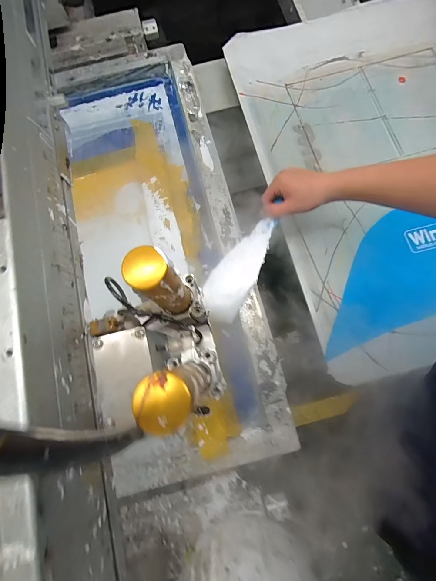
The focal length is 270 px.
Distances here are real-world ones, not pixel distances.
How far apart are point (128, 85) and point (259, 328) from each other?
2.129 ft

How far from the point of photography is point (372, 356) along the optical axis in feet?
1.690

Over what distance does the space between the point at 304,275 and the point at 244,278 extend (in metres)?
0.144

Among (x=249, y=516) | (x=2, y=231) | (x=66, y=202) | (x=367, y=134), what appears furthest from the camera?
(x=367, y=134)

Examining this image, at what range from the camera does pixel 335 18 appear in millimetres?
659

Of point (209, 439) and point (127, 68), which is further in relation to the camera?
point (127, 68)

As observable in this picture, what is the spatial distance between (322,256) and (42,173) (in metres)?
0.480

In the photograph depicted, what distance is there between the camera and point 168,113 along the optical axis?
0.623m

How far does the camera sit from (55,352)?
0.261m

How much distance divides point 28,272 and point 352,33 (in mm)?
879

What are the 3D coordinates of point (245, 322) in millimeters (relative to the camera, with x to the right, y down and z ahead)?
(49, 57, 486)

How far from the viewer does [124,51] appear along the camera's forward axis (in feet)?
2.079

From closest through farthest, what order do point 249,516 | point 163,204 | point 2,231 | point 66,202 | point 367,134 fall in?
point 2,231, point 66,202, point 249,516, point 163,204, point 367,134

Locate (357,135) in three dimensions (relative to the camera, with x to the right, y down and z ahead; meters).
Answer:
(0.311, -0.343, 0.603)

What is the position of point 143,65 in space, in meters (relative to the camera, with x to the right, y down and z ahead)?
(-0.172, -0.519, 0.627)

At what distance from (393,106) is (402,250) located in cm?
33.5

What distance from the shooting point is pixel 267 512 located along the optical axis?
408 mm

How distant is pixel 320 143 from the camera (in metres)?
0.600

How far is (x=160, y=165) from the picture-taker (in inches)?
22.84

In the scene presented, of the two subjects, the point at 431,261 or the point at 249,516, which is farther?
the point at 431,261

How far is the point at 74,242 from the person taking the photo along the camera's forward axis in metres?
0.354

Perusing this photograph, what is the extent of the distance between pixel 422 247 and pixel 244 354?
0.416m

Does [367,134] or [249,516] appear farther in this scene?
[367,134]
